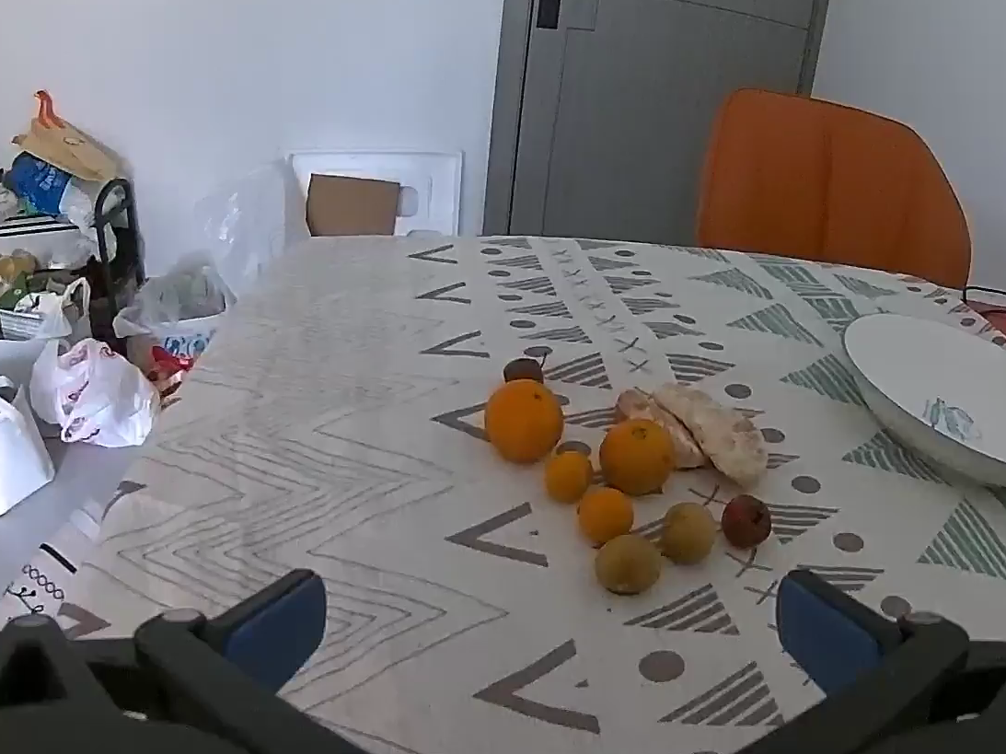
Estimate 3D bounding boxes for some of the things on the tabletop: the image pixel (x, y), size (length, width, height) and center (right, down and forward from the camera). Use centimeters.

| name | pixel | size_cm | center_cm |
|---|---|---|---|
| green round fruit | [688, 536] | [2.5, 1.6, 2.0] | [8.3, 7.3, 29.8] |

